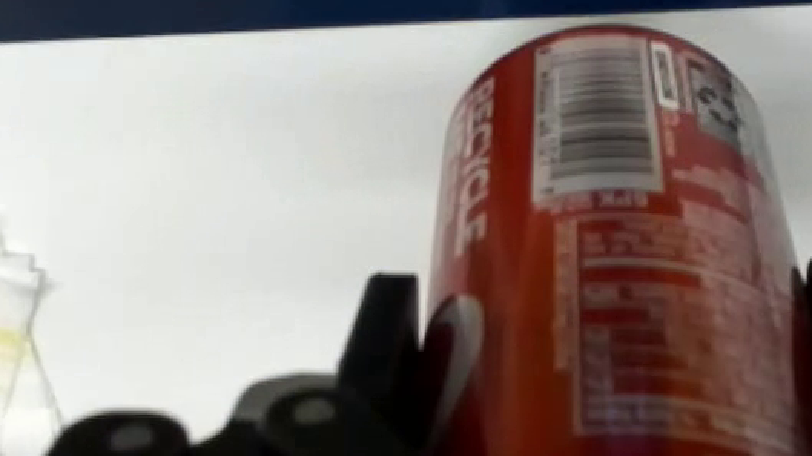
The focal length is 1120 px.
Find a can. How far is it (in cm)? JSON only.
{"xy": [620, 360], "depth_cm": 12.9}
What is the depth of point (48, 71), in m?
0.239
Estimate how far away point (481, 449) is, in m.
0.129
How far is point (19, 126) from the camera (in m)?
0.255
